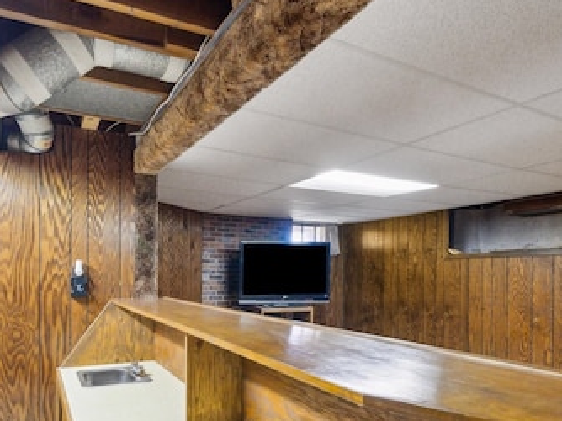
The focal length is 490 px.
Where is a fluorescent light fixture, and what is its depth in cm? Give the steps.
Position in the image: (362, 184)
Endpoints: (293, 184), (436, 186)
Size in the image = sqrt((436 - 293)^2 + (186 - 184)^2) = 143 px
Real size ≈ 95.9 cm
Depth = focal length * real size / size in the image = 490 * 95.9 / 143 = 328.6 cm
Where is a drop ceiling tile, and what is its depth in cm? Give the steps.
Position in the image: (369, 95)
Endpoints: (261, 91), (503, 108)
Size in the image = sqrt((503 - 261)^2 + (108 - 91)^2) = 243 px
Real size ≈ 90.0 cm
Depth = focal length * real size / size in the image = 490 * 90.0 / 243 = 181.5 cm
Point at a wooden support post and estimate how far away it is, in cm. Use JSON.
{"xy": [212, 388], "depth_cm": 168.6}
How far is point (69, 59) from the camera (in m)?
1.824
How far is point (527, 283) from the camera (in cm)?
363.3
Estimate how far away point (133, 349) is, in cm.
263.2
